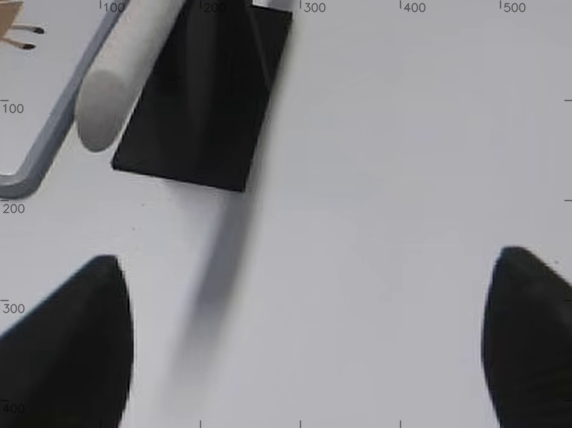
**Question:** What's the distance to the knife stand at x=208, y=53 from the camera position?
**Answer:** approximately 15.1 in

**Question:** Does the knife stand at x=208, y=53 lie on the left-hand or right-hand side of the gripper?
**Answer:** left

